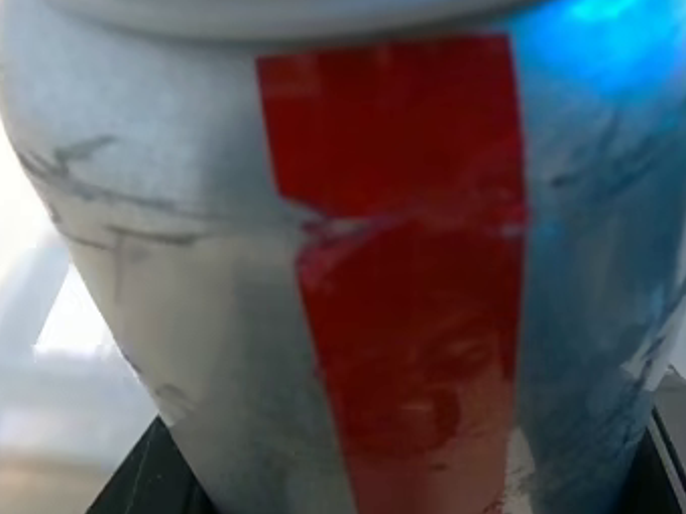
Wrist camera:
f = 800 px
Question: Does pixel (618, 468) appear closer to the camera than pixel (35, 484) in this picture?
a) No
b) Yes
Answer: b

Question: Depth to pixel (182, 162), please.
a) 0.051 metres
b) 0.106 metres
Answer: a

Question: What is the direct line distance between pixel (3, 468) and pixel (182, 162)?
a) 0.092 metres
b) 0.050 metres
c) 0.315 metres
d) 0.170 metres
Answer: d

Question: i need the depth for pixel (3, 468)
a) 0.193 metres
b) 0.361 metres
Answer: a

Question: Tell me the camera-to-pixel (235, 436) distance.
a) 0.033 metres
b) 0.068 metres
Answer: b

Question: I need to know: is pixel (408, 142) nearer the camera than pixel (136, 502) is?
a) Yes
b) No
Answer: a

